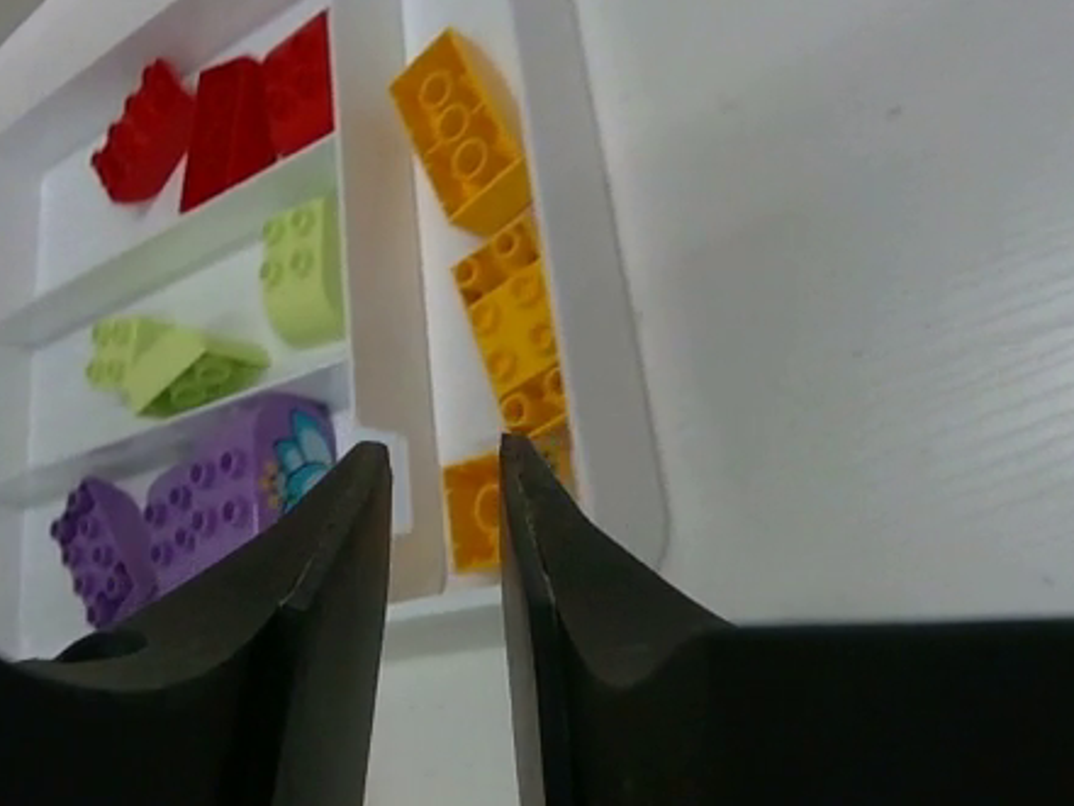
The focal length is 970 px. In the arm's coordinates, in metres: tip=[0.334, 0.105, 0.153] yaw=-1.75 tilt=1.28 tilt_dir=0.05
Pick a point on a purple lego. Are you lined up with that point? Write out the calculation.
Purple lego: pixel (269, 449)
Where the gripper would land if it went straight down: (770, 537)
Gap right in the picture ≈ -0.149 m
Gap up in the picture ≈ 0.037 m
Picture right, in the arm's axes = (cos(yaw), sin(yaw)) = (cos(-1.75), sin(-1.75)) = (-0.178, -0.984)
Picture up, in the arm's axes = (-sin(yaw), cos(yaw)) = (0.984, -0.178)
Move = gap right × picture right + gap up × picture up = -0.149 × (-0.178, -0.984) + 0.037 × (0.984, -0.178) = (0.063, 0.140) m
Target = tip + move = (0.334, 0.105) + (0.063, 0.140) = (0.397, 0.245) m
Length of the move = √(0.063² + 0.140²) = 0.154 m
Lined up (within 0.02 m)? 0.154 ≥ 0.02, so no
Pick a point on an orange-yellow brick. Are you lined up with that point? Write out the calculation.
Orange-yellow brick: pixel (454, 103)
Where the gripper would land if it went straight down: (770, 537)
Gap right in the picture ≈ -0.078 m
Gap up in the picture ≈ 0.143 m
Picture right, in the arm's axes = (cos(yaw), sin(yaw)) = (cos(-1.75), sin(-1.75)) = (-0.178, -0.984)
Picture up, in the arm's axes = (-sin(yaw), cos(yaw)) = (0.984, -0.178)
Move = gap right × picture right + gap up × picture up = -0.078 × (-0.178, -0.984) + 0.143 × (0.984, -0.178) = (0.155, 0.051) m
Target = tip + move = (0.334, 0.105) + (0.155, 0.051) = (0.489, 0.156) m
Length of the move = √(0.155² + 0.051²) = 0.163 m
Lined up (within 0.02 m)? 0.163 ≥ 0.02, so no
